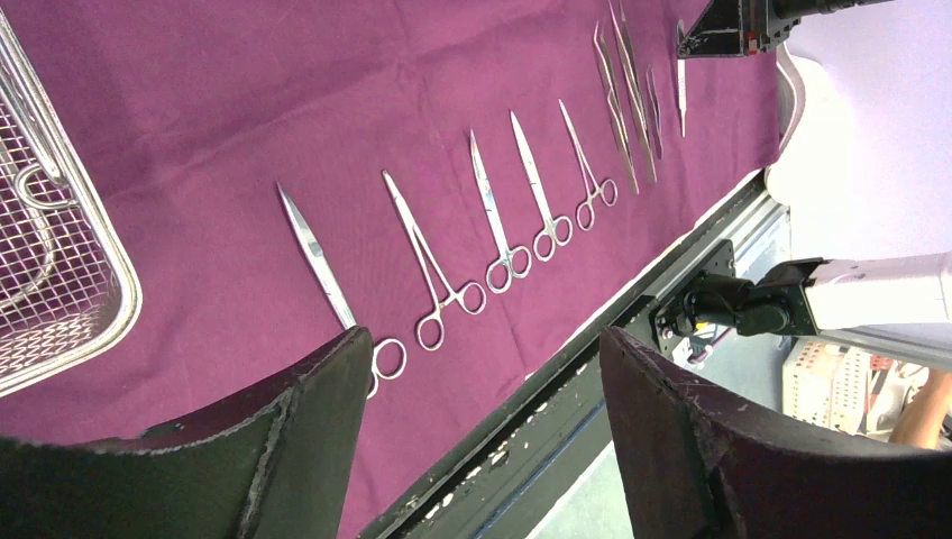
The off-center distance of the instrument near [309, 244] from the gripper centerline is 4.4in left.
The instrument near [309, 244] has a depth from the camera of 12.0in.
